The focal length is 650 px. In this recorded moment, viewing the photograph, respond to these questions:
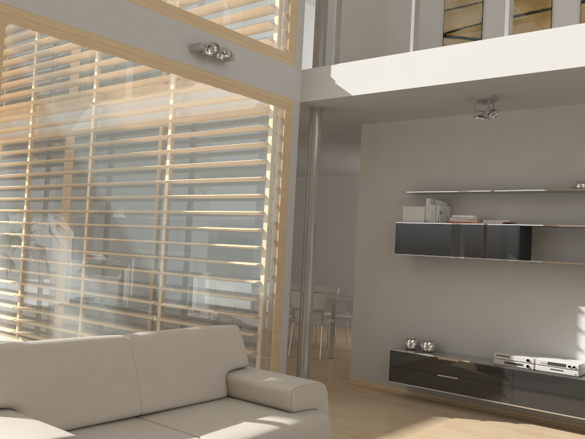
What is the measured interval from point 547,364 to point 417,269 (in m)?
1.55

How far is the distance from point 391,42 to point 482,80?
201 cm

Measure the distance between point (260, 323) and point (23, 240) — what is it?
7.39ft

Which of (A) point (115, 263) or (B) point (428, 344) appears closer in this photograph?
(A) point (115, 263)

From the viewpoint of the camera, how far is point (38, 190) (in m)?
4.03

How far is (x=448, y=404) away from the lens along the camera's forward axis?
592cm

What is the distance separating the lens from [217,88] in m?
5.17

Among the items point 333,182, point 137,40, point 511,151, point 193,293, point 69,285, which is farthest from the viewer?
point 333,182

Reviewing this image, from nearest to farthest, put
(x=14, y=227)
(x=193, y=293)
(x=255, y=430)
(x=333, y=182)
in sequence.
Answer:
(x=255, y=430)
(x=14, y=227)
(x=193, y=293)
(x=333, y=182)

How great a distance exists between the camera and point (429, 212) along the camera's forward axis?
597cm

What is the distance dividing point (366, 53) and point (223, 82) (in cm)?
222

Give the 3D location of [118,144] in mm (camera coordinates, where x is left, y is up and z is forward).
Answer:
(1183, 511, 4470)

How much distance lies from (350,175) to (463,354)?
596cm

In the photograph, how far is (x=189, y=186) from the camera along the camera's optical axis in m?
4.95

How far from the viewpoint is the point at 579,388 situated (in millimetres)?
4982

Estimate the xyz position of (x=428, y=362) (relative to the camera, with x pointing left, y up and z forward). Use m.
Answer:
(-1.24, -1.30, 5.82)

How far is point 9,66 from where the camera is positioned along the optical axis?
3880mm

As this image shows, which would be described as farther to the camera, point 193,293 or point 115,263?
point 193,293

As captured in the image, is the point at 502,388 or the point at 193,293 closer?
the point at 193,293

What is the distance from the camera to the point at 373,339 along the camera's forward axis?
6.56 m

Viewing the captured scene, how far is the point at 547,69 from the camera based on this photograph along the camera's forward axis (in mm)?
4520

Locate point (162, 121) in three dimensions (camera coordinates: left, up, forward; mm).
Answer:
(941, 714, 4753)

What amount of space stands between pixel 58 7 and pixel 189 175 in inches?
57.5
